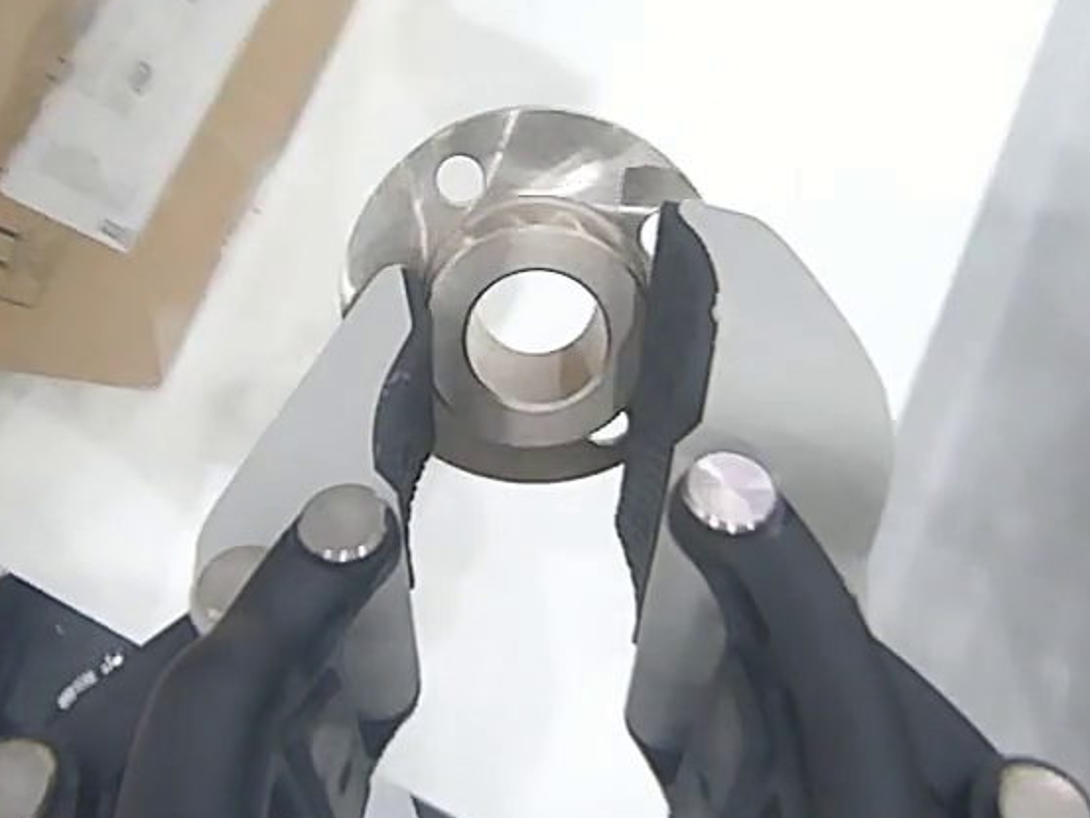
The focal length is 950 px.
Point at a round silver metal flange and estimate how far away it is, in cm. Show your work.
Position in the image: (507, 205)
Edge pixels: (452, 462), (553, 110)
Size in the image = sqrt((553 - 452)^2 + (462 - 110)^2) = 366 px
True size: about 5.1 cm
Distance = focal length * true size / size in the image = 950 * 5.1 / 366 = 13.2 cm
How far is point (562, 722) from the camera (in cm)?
37.2
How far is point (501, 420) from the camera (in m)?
0.128
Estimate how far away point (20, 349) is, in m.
0.327
